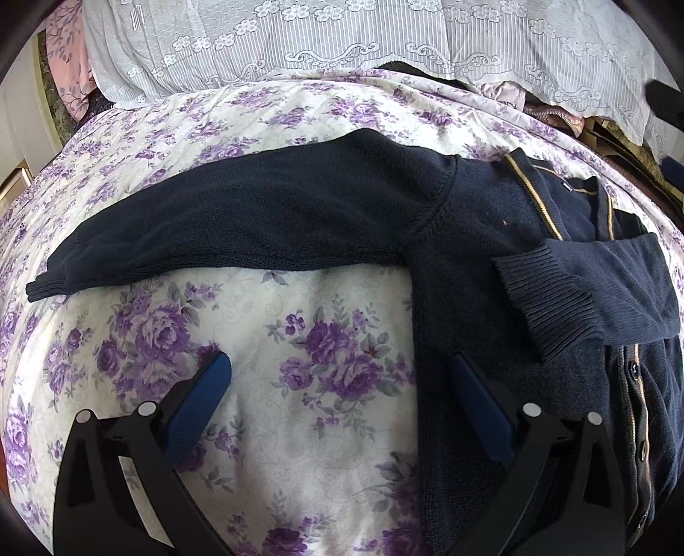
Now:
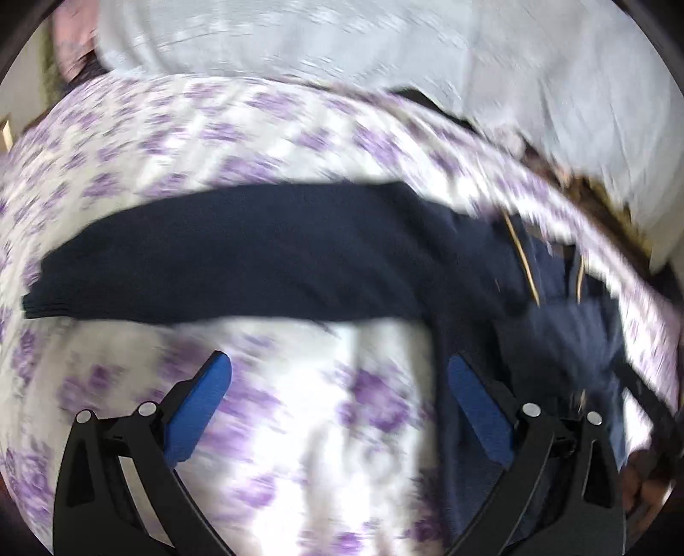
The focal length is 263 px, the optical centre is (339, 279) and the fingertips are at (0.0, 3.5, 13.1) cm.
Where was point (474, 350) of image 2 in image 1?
[470, 292]
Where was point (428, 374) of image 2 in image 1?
[409, 325]
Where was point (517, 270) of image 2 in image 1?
[527, 207]
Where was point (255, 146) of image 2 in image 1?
[232, 133]
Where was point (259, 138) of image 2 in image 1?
[237, 127]
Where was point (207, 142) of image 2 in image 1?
[191, 140]
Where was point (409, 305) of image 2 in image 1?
[384, 249]
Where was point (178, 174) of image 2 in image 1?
[164, 169]
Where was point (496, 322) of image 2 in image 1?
[499, 261]
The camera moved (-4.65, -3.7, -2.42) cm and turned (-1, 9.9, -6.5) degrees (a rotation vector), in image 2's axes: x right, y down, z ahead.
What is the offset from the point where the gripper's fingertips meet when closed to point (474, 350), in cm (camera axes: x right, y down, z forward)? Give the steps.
Same point in image 1: (470, 292)
Lens distortion: too large to triangulate
Estimated depth ≈ 15.9 cm
Right of the camera ≈ 9.3 cm
Down from the camera ≈ 4.9 cm
From the fingertips = (right, down, depth) - fingertips = (9.3, 4.9, 15.9) - (0.0, 3.5, 13.1) = (9.3, 1.4, 2.8) cm
Is that point where the fingertips would close? no
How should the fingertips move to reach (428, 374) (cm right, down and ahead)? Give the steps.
Same point in image 1: (409, 325)
Lens distortion: too large to triangulate
Estimated depth ≈ 15.2 cm
Right of the camera ≈ 5.7 cm
Down from the camera ≈ 6.0 cm
From the fingertips = (right, down, depth) - fingertips = (5.7, 6.0, 15.2) - (0.0, 3.5, 13.1) = (5.7, 2.5, 2.1) cm
Is that point where the fingertips would close? no
